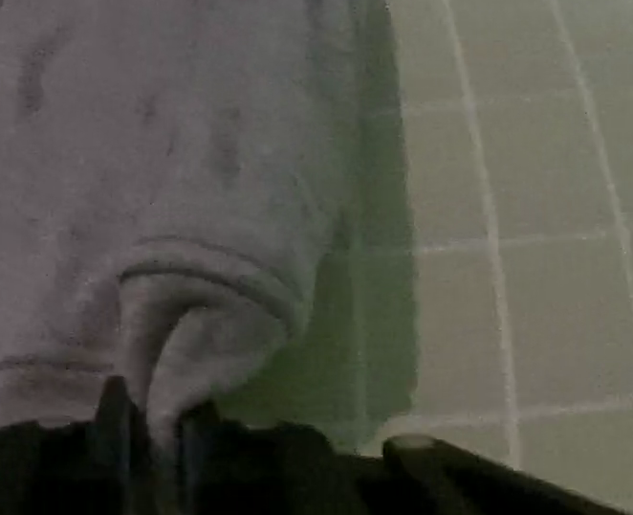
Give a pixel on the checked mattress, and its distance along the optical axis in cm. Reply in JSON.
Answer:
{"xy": [625, 31], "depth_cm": 21.8}

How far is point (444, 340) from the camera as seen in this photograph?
7.24 inches

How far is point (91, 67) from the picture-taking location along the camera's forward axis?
0.767 ft

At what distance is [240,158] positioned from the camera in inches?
6.11

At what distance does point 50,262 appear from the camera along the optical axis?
0.18 m

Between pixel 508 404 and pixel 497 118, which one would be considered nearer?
pixel 508 404

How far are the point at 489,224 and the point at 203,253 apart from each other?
0.09 metres

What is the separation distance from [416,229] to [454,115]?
0.04m

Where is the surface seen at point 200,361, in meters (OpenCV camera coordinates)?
(-0.022, 0.020, 0.133)

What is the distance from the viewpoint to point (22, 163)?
208 millimetres

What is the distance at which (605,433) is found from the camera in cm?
16.8

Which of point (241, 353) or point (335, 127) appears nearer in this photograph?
point (241, 353)

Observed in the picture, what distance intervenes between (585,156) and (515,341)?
0.06 m

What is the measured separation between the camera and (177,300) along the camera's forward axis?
136mm

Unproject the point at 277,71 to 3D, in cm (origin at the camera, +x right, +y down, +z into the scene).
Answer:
(-0.9, -4.6, 17.1)

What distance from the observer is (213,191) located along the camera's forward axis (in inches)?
5.83

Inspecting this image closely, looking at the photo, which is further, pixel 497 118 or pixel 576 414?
pixel 497 118

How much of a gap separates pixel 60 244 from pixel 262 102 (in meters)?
0.07
